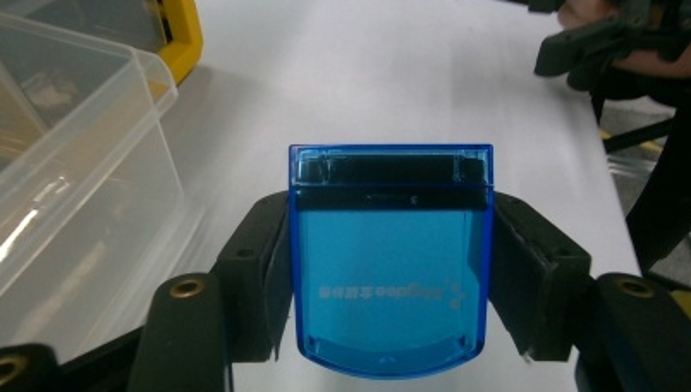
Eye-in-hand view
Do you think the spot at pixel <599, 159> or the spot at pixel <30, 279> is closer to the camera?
the spot at pixel <30, 279>

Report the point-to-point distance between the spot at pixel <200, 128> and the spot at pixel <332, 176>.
roughly 20.2 cm

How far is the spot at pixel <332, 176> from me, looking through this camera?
roughly 7.6 cm

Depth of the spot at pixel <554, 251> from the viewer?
roughly 6.8 cm

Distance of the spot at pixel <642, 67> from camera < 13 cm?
no

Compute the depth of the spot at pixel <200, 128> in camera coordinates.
roughly 25.0 cm

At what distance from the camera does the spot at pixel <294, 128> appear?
roughly 26.1 cm

